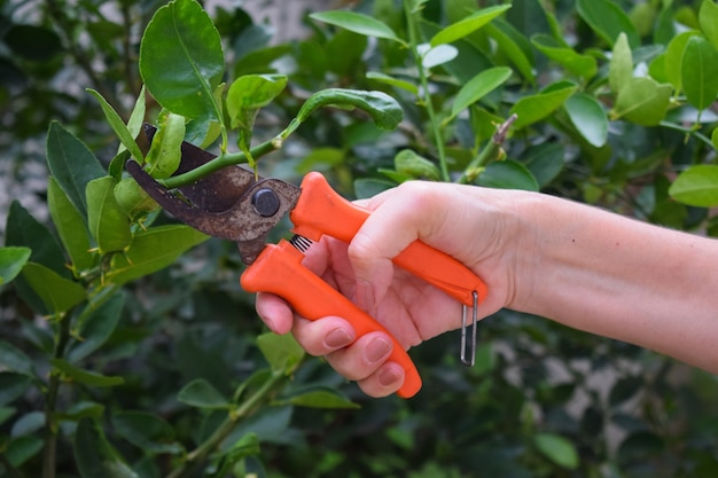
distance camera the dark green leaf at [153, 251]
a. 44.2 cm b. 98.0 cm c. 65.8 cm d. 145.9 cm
c
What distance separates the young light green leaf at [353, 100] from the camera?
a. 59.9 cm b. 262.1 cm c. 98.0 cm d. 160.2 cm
a
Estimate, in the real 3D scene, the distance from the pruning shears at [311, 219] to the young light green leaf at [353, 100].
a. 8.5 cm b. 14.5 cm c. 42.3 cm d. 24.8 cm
a
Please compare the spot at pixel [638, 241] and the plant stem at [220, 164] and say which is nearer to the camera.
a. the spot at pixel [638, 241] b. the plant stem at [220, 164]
b
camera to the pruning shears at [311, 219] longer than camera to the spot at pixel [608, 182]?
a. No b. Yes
a
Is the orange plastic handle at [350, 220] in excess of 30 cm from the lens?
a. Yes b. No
a
